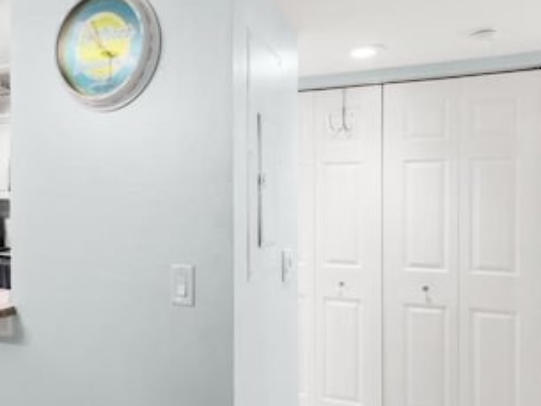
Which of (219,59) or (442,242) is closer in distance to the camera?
(219,59)

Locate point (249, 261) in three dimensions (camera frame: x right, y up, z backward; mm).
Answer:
(-72, -184, -1720)

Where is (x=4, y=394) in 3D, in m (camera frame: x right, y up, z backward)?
(-0.93, -0.67, -1.81)

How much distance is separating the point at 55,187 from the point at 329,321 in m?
2.10

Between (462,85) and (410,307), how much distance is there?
4.10 feet

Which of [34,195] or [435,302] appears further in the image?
[435,302]

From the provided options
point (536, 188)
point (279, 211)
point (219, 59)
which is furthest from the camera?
point (536, 188)

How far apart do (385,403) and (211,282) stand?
2128 millimetres

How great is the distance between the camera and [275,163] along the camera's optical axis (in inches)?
82.2

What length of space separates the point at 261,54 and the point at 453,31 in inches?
41.8

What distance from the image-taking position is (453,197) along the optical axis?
10.4ft

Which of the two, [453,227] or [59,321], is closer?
[59,321]

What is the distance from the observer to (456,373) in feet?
10.4

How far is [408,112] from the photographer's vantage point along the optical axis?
10.6 feet

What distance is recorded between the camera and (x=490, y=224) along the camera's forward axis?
311 cm

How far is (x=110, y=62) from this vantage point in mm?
1684

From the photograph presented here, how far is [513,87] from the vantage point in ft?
10.0

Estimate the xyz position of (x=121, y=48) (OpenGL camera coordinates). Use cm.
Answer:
(-46, 48, -167)

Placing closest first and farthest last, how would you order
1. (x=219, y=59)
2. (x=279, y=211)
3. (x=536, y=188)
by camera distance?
(x=219, y=59) → (x=279, y=211) → (x=536, y=188)

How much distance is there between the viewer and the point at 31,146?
1.80 m

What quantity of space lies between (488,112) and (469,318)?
1.11 m

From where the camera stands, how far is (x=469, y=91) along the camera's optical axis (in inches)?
123

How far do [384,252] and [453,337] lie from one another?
0.59 m
